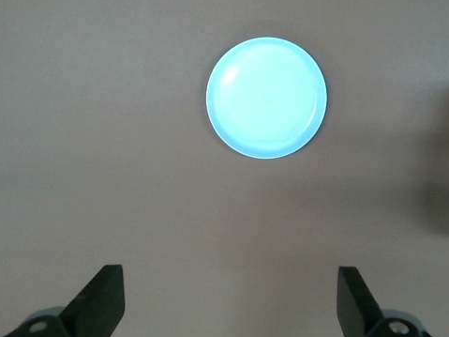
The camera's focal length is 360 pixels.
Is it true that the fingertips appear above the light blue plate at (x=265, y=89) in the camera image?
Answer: no
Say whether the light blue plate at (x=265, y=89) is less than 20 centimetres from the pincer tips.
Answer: no
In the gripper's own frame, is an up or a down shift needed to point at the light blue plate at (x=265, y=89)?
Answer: up
